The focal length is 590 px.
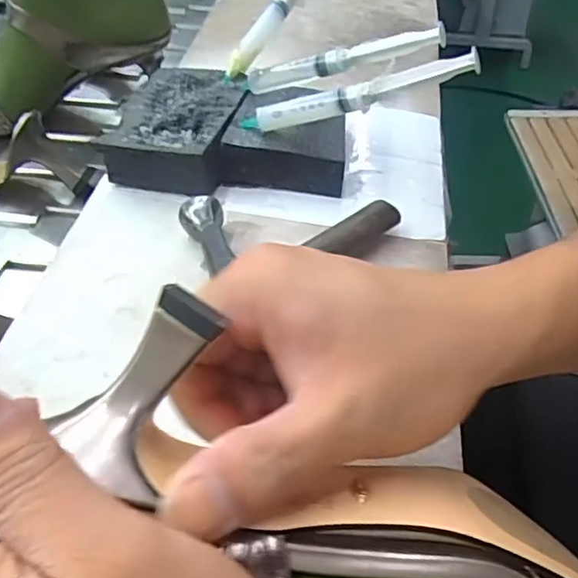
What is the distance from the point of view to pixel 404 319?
189 mm

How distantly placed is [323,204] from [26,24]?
322 mm

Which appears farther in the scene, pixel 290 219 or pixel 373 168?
pixel 373 168

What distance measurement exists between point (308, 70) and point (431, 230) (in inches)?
5.98

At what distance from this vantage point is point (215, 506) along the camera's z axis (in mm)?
159

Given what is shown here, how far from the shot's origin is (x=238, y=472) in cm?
16.2

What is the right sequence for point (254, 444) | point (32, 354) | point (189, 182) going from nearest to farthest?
point (254, 444) → point (32, 354) → point (189, 182)

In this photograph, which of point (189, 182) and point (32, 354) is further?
point (189, 182)

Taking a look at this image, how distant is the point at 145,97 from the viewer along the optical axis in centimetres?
47.1

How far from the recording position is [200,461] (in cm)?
16.4

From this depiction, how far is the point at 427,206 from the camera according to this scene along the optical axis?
0.424 meters

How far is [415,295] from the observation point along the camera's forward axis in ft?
0.650

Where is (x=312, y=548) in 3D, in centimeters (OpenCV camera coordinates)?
(0.7, 7.6, 17.2)

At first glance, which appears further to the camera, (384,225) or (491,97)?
(491,97)

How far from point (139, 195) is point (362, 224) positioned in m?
0.166

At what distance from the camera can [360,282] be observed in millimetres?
198

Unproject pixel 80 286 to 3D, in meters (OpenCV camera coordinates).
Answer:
(-0.123, -0.001, 0.375)

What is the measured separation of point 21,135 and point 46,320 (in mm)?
222

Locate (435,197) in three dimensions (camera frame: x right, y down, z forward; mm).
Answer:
(109, -67, 430)

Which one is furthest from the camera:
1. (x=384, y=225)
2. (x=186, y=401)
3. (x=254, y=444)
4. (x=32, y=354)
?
(x=384, y=225)

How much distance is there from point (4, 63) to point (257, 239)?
1.049ft

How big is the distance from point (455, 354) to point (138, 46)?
508 mm

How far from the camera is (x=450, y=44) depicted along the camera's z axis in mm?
2133
